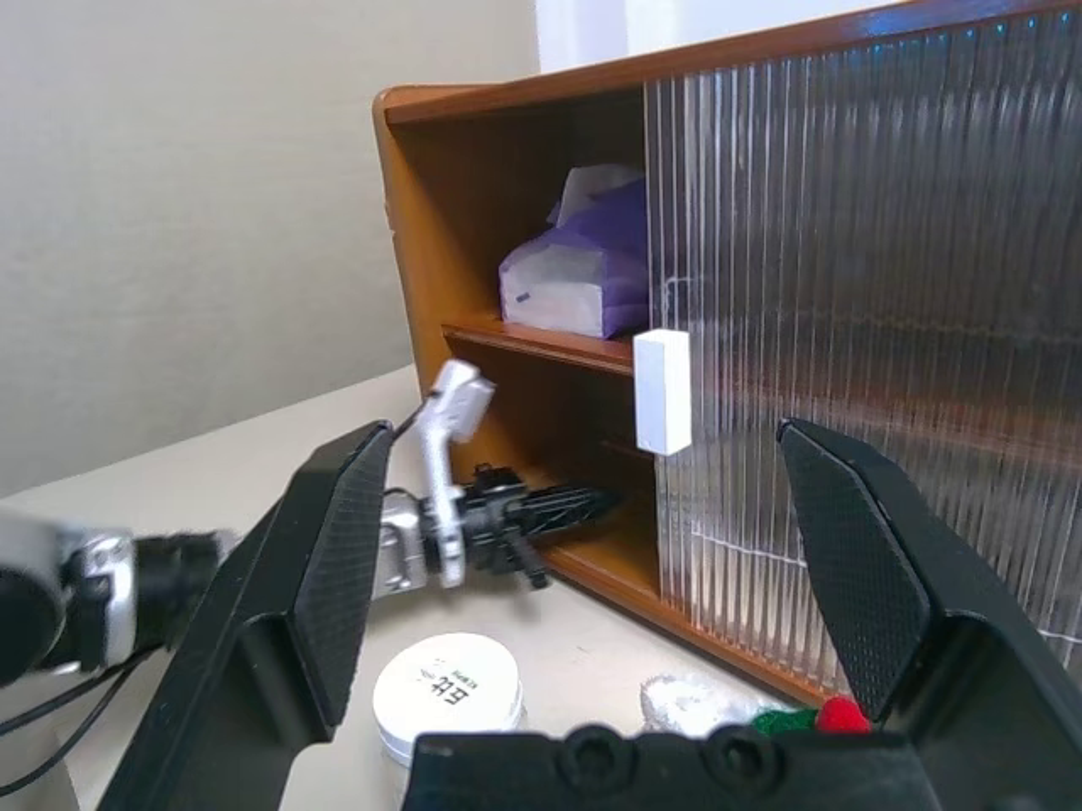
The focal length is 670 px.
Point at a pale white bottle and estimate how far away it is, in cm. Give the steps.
Pixel: (452, 683)
Opposite edges: (382, 741), (511, 656)
Size in pixels = √((511 - 382)² + (741 - 656)²) = 154 px
Real size ≈ 5.5 cm
Distance from the camera = focal length × real size / size in pixels = 670 × 5.5 / 154 = 23.9 cm
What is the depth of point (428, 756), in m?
0.062
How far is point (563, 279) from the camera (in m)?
0.396
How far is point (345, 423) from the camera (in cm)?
71.2
